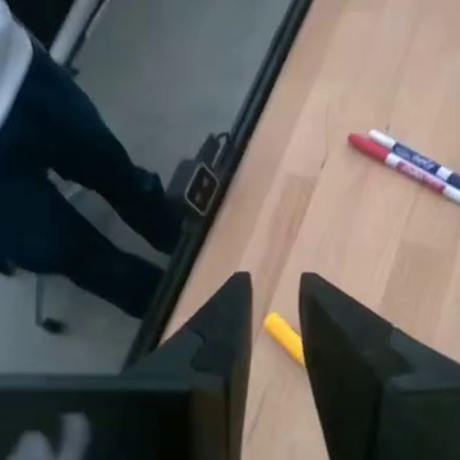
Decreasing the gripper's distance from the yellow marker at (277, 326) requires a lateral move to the right.
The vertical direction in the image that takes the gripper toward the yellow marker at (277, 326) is down.
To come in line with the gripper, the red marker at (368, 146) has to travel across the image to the left.
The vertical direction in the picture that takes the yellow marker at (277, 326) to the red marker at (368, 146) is up.
